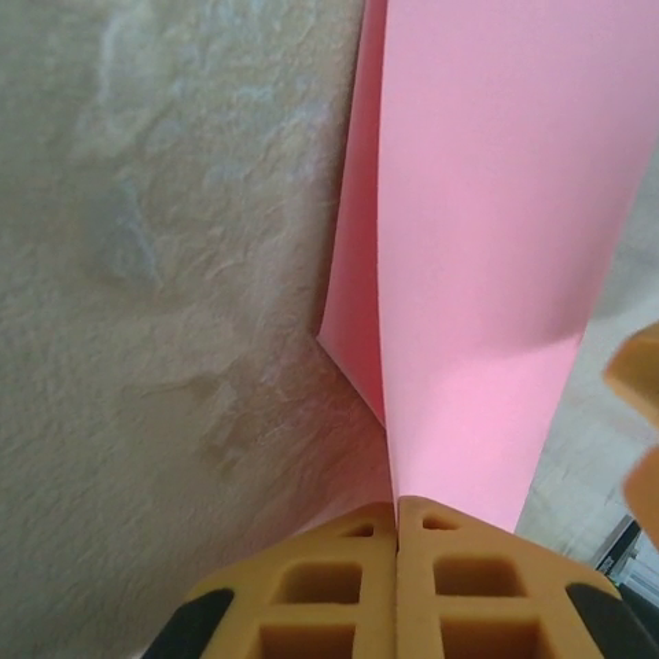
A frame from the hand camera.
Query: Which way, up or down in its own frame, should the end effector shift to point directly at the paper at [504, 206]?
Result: up
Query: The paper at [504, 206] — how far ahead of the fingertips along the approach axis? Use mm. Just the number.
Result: 30
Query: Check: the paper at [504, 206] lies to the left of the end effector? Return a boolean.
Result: false
